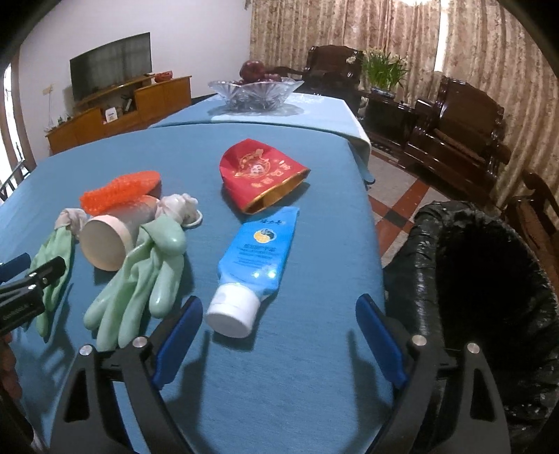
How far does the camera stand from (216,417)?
0.283 feet

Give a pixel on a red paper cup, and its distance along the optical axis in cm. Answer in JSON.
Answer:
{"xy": [262, 171], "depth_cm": 21.8}

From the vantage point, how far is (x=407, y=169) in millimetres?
1461

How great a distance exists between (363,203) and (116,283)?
250 millimetres

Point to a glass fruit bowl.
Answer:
[255, 91]

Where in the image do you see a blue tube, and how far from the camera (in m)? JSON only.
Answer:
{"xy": [255, 258], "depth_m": 0.159}

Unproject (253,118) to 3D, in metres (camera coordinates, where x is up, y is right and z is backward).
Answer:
(0.279, -0.061, -0.443)

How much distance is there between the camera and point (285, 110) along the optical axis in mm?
530

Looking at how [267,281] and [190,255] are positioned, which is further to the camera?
[190,255]

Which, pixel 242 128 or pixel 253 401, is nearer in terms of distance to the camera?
pixel 253 401

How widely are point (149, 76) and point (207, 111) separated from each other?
263.2 centimetres

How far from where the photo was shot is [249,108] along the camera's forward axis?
494mm

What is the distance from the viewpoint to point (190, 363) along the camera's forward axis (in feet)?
0.36

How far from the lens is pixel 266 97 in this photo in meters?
0.46

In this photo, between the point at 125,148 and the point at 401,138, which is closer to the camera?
the point at 125,148

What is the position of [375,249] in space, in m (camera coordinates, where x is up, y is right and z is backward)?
(-0.010, 0.087, -0.182)

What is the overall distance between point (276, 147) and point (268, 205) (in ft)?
0.53

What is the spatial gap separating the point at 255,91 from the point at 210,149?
9.75 inches

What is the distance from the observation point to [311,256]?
6.84 inches

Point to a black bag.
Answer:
[483,279]

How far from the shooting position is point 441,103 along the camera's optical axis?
127.7cm
